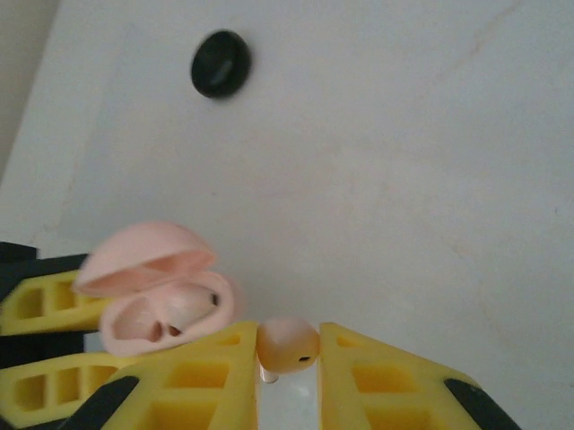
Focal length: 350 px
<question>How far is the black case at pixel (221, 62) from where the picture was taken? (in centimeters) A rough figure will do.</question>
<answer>about 24 cm</answer>
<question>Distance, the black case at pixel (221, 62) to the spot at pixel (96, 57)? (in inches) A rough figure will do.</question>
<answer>about 9 in</answer>
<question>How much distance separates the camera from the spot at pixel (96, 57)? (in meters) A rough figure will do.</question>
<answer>about 0.39 m</answer>
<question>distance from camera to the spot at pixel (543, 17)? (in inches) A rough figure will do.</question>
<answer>about 6 in</answer>
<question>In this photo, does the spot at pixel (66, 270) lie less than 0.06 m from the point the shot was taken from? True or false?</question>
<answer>false</answer>
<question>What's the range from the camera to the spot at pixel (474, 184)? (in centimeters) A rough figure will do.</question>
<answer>about 16 cm</answer>
